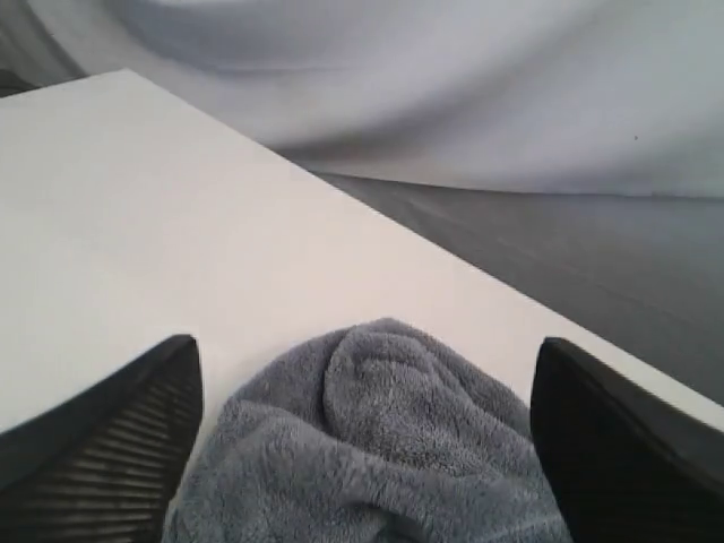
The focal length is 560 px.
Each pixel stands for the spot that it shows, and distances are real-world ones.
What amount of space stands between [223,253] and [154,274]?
64 millimetres

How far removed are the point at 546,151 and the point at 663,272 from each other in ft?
0.705

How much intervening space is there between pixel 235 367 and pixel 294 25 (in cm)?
60.1

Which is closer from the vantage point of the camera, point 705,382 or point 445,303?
point 445,303

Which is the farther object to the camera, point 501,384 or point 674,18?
point 674,18

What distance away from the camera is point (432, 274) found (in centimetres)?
53.4

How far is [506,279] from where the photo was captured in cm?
89.5

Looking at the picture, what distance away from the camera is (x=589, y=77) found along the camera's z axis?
66.5 centimetres

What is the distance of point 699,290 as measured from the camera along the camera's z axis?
0.704m

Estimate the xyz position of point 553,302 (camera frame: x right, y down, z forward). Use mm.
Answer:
(295, 83, 858)

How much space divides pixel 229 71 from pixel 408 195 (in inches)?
15.23

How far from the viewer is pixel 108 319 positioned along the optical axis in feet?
1.455

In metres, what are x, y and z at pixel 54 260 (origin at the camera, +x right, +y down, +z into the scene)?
(-0.266, 0.011, 0.490)

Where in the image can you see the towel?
(372, 451)

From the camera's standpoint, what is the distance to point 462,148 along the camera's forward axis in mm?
823

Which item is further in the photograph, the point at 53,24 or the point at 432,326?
the point at 53,24

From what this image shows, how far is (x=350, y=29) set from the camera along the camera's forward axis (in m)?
0.804

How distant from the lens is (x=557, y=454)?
10.8 cm
